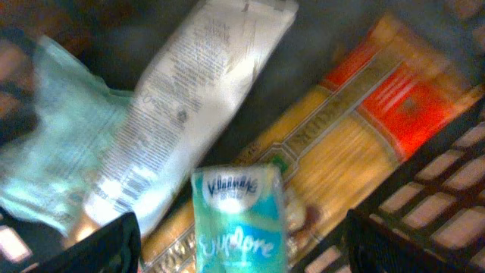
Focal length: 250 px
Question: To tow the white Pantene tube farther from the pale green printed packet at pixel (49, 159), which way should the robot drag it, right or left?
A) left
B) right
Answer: B

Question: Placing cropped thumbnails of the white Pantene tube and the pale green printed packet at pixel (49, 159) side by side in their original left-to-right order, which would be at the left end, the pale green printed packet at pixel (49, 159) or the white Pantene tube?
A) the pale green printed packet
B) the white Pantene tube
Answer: A

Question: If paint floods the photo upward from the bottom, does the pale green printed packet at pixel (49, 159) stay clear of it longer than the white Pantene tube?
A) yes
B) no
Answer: B

